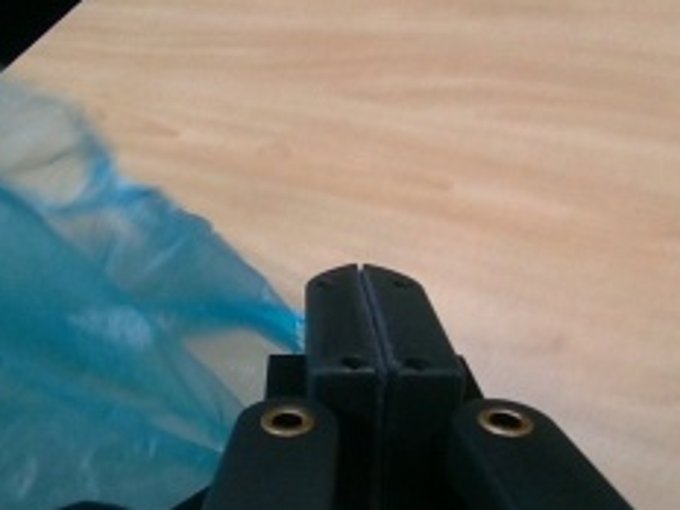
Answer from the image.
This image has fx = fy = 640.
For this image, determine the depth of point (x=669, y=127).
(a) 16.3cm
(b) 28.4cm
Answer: b
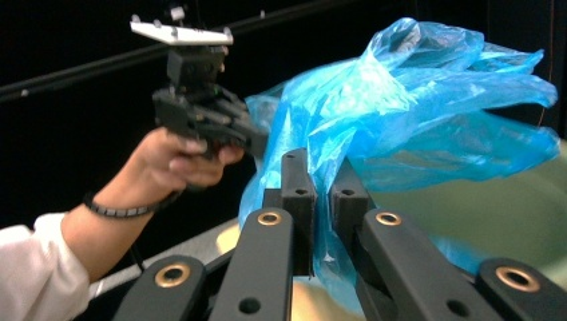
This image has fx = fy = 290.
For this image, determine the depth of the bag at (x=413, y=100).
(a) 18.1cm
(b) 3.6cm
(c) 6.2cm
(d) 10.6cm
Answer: d
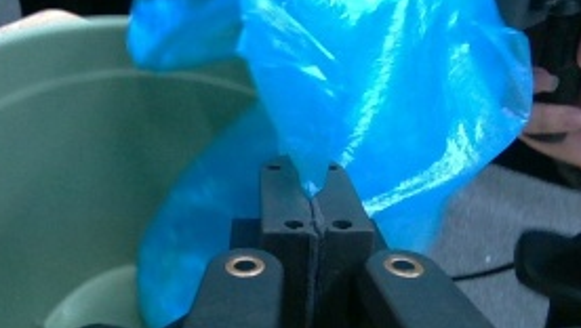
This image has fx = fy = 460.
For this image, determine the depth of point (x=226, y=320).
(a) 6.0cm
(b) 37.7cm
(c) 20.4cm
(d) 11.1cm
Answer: a
